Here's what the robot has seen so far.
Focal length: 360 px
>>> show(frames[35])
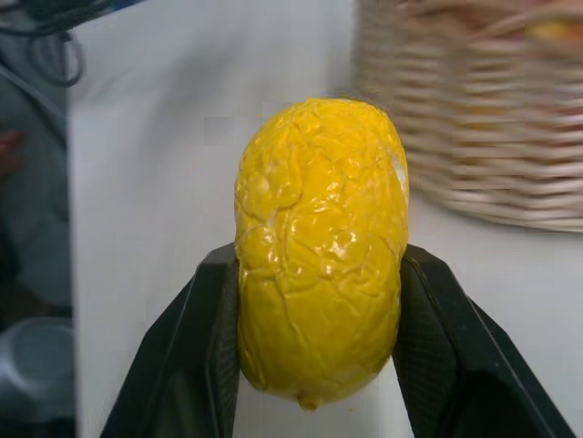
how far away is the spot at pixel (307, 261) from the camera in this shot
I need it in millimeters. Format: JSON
{"answer_mm": 65}
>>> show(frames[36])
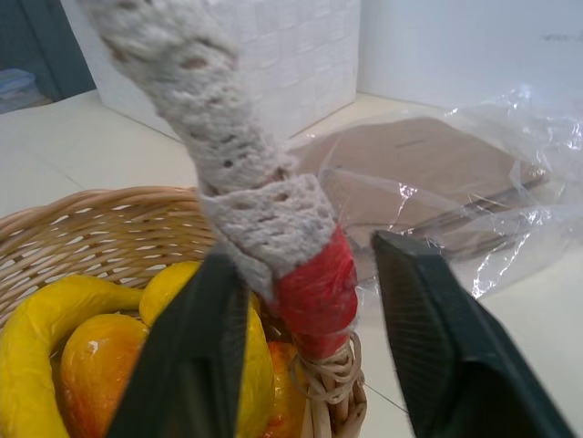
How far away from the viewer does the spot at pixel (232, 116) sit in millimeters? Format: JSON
{"answer_mm": 63}
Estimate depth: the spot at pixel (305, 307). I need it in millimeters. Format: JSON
{"answer_mm": 75}
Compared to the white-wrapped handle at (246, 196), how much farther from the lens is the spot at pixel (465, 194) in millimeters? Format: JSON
{"answer_mm": 220}
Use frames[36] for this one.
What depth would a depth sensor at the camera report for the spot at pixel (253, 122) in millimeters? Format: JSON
{"answer_mm": 66}
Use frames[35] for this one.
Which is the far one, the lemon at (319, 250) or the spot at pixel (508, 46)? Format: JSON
{"answer": "spot at pixel (508, 46)"}
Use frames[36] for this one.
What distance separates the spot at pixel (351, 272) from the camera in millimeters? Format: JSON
{"answer_mm": 78}
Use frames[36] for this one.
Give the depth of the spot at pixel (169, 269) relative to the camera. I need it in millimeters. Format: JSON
{"answer_mm": 179}
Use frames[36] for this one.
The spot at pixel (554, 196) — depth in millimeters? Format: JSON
{"answer_mm": 287}
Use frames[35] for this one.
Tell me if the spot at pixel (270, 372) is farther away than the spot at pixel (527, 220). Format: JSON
{"answer": false}
